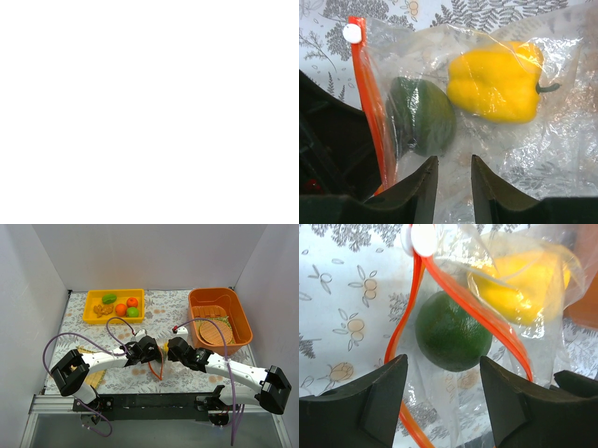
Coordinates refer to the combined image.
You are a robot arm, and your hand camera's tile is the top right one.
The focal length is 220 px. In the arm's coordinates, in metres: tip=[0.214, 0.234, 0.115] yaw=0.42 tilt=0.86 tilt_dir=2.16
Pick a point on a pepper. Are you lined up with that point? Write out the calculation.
Pepper: pixel (497, 82)
Where the gripper would land if lowered vertically: (472, 147)
Error right in the picture: about 0.028 m
Error up in the picture: about 0.063 m
Picture right, in the arm's axes = (cos(yaw), sin(yaw)) = (cos(0.42), sin(0.42)) = (0.913, 0.408)
Picture up, in the arm's axes = (-sin(yaw), cos(yaw)) = (-0.408, 0.913)
Move = error right * picture right + error up * picture up = 0.028 * (0.913, 0.408) + 0.063 * (-0.408, 0.913) = (0.000, 0.069) m
Target = tip + move = (0.214, 0.234) + (0.000, 0.069) = (0.214, 0.303) m
Distance to move = sqrt(0.000^2 + 0.069^2) = 0.069 m
Lined up (within 0.02 m)? 0.069 >= 0.02, so no
